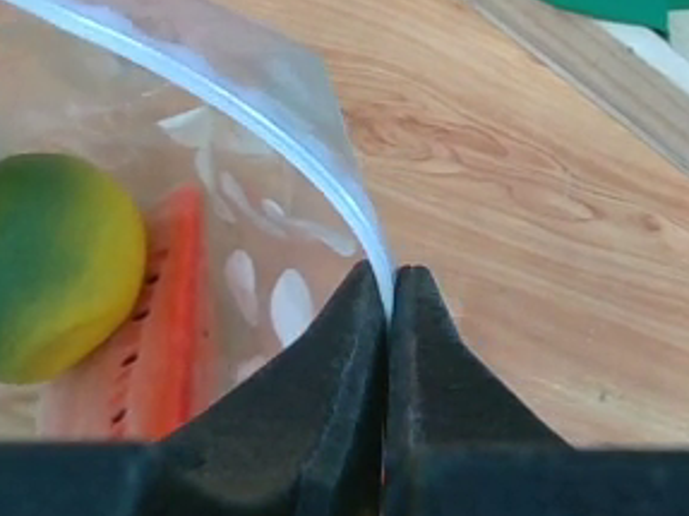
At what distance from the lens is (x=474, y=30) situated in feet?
1.48

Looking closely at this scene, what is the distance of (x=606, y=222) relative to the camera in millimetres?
443

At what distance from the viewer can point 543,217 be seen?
43.7cm

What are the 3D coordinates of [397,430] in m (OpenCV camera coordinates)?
(0.005, 0.015, 0.085)

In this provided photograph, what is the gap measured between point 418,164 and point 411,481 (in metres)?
0.40

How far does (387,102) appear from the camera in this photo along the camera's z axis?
43.5cm

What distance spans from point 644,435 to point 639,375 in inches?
1.06

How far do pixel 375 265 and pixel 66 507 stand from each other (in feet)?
0.33

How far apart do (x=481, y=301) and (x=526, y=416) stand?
0.34 meters

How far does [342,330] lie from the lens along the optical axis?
11.3 centimetres

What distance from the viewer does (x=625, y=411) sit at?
425 mm

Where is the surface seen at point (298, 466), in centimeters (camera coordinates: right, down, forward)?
(-0.3, 1.6, 7.4)

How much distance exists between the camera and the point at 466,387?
9.5 cm

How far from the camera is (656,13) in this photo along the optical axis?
1.363ft

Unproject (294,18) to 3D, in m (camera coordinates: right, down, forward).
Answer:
(-0.023, -0.113, 0.435)

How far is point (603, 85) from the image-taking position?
1.439 feet

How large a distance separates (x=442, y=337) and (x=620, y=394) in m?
0.34
